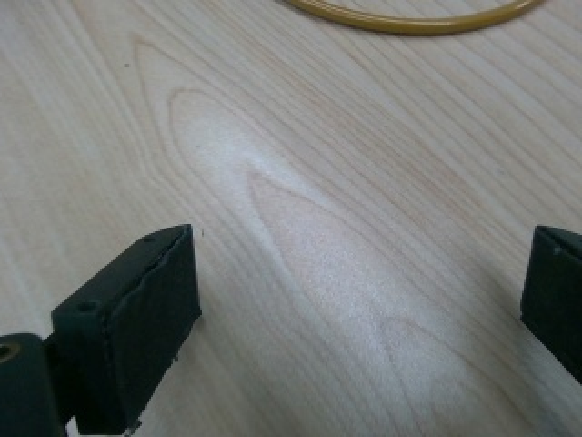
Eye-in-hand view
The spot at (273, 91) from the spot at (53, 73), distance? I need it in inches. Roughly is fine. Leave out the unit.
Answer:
3
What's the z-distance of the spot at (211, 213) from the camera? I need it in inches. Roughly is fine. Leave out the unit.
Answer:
5
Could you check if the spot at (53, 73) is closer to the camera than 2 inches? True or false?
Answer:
False.
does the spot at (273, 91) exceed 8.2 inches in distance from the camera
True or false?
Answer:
False.
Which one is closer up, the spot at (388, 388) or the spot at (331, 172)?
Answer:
spot at (388, 388)
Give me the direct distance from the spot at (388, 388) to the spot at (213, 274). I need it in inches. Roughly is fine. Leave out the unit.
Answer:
2
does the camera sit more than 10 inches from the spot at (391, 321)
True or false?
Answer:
False.
